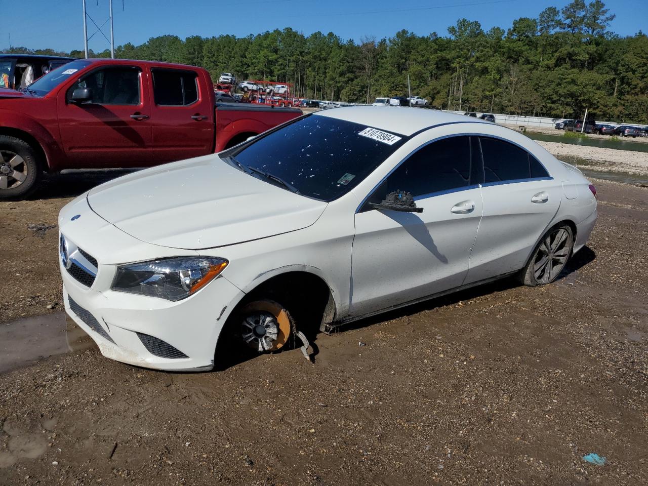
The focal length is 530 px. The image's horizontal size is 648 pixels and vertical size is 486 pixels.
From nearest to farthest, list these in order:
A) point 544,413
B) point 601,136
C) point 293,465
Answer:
point 293,465 < point 544,413 < point 601,136

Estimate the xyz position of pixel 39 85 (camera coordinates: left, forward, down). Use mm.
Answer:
(3839, 7078, -2126)

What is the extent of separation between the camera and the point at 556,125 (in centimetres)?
7519

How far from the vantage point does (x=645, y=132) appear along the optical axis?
216ft

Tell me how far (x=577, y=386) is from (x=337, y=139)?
98.4 inches

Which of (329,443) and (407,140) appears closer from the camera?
(329,443)

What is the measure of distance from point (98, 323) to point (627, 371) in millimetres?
3654

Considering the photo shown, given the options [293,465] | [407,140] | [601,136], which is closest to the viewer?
[293,465]

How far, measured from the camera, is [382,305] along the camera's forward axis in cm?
389

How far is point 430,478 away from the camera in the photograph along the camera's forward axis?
2.63m

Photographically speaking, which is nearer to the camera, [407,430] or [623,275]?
[407,430]

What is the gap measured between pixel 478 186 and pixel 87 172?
23.8 feet

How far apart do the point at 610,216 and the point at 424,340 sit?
6299mm

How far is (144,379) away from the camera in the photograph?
3.13m

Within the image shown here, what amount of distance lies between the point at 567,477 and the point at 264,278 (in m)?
1.95

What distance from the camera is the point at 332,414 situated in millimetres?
3025

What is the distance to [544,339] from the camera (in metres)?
4.23

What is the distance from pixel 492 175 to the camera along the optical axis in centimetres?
439

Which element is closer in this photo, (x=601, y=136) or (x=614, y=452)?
(x=614, y=452)

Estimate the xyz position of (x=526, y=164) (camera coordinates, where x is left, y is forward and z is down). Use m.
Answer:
(-1.82, 4.72, -0.71)

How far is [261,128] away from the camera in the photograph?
25.8 feet

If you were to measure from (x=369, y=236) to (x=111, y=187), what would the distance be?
1934mm

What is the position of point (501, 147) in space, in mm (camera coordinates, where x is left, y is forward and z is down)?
(-1527, 4520, -821)
